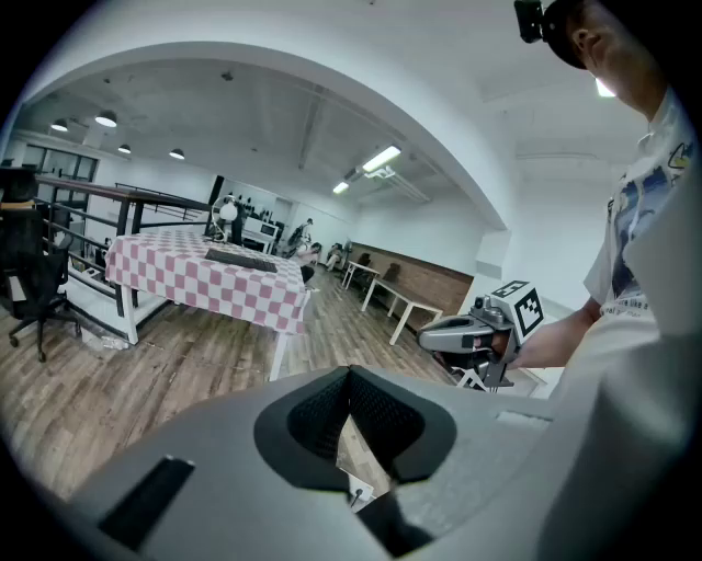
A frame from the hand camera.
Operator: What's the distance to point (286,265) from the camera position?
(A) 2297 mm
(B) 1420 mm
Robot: (B) 1420 mm
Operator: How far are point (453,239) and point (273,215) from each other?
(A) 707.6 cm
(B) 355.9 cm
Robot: (A) 707.6 cm
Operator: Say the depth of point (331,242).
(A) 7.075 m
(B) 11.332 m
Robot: (A) 7.075 m
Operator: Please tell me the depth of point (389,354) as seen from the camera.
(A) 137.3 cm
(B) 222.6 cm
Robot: (B) 222.6 cm
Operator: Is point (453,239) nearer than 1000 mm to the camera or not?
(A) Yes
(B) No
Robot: (B) No
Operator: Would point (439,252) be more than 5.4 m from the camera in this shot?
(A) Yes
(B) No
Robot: (B) No
